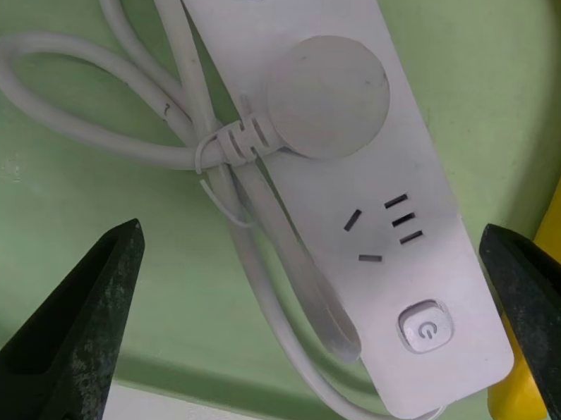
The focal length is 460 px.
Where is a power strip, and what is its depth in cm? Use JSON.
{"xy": [371, 208], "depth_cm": 13.9}
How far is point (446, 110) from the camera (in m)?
0.161
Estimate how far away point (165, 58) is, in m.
0.155
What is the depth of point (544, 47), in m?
0.155
